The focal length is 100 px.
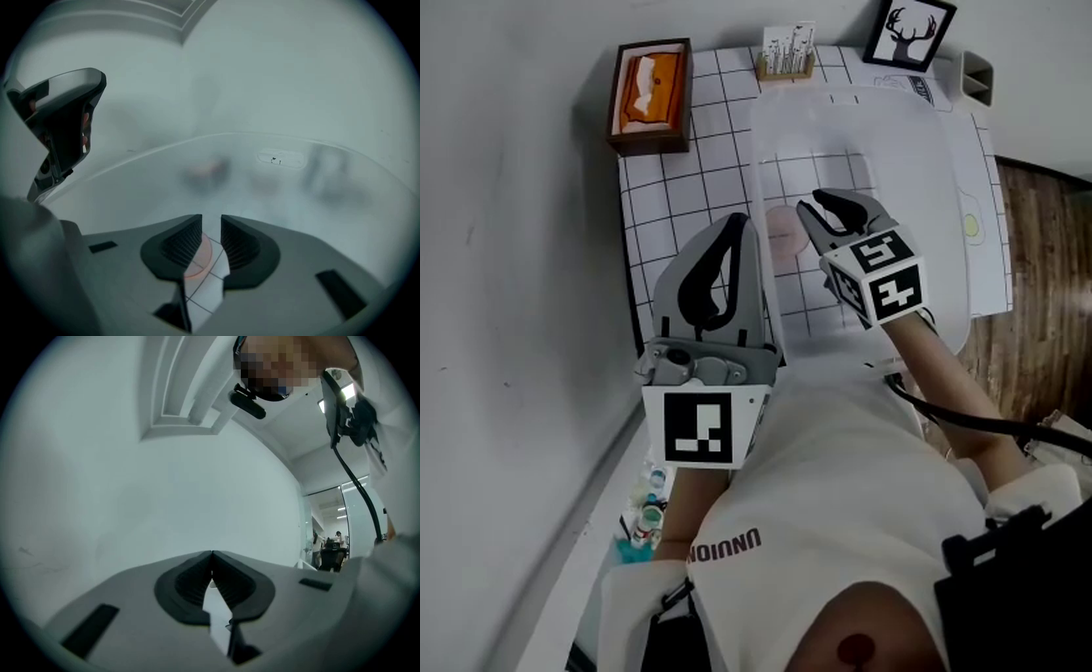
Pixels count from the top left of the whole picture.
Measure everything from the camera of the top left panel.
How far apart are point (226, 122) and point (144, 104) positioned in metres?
0.418

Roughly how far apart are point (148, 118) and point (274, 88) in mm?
569

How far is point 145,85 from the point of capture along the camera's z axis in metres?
0.352

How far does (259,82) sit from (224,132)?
27.7 cm

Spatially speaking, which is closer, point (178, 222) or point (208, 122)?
point (178, 222)

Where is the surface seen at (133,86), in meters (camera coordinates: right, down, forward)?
(-0.361, -0.370, 0.314)

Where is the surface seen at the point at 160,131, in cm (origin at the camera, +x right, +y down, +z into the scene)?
(-27.1, -18.4, 47.4)

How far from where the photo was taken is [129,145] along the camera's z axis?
377mm

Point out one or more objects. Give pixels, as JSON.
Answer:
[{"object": "pink round", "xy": [200, 258]}, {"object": "frosted basket wall", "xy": [262, 177]}]

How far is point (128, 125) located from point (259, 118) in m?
0.577

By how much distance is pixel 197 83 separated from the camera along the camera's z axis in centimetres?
45.4

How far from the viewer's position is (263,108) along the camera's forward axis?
1.101 ft

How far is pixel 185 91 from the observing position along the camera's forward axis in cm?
51.9

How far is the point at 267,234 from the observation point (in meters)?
0.058

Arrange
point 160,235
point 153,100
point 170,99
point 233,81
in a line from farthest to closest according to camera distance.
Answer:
point 170,99
point 153,100
point 233,81
point 160,235

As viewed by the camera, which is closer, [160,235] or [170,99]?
[160,235]

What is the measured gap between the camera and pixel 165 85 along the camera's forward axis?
426 millimetres

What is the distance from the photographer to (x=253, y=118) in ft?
1.243
